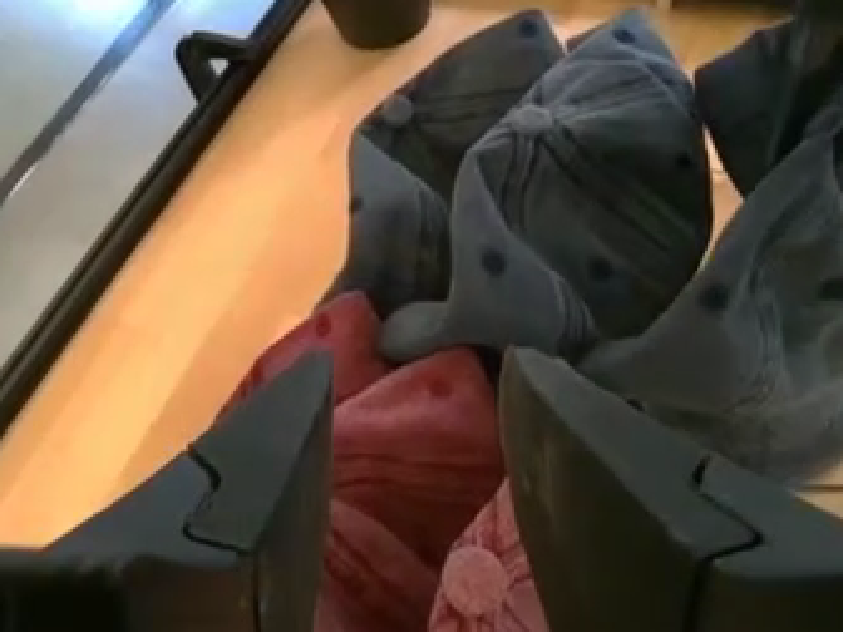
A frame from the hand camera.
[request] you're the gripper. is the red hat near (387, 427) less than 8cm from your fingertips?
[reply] No
